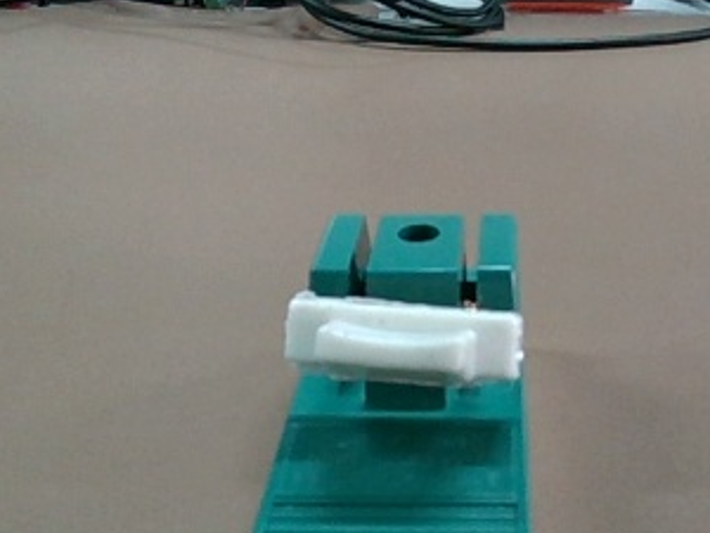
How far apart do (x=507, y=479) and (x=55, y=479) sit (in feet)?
0.35

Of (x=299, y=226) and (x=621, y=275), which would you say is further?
(x=299, y=226)

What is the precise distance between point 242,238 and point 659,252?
136mm

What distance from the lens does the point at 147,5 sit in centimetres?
67.3

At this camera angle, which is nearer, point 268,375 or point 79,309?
point 268,375

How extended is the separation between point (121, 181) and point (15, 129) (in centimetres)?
9.4

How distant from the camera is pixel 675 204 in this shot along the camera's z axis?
0.31 metres

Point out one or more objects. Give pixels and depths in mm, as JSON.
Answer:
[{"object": "switch", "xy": [394, 522], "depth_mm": 143}]

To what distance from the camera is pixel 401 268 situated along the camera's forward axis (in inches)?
7.10

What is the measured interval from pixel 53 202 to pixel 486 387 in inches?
9.02

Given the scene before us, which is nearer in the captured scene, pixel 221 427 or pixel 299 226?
pixel 221 427

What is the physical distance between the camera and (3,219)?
34.1cm

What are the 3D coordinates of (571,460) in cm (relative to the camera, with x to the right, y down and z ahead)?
(4.8, 4.3, 19.6)

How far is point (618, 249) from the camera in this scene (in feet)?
0.94

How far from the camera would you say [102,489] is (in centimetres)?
20.4

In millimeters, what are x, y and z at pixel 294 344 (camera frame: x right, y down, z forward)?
(-9, 13, 152)

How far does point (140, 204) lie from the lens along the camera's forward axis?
344mm

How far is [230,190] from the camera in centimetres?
35.1
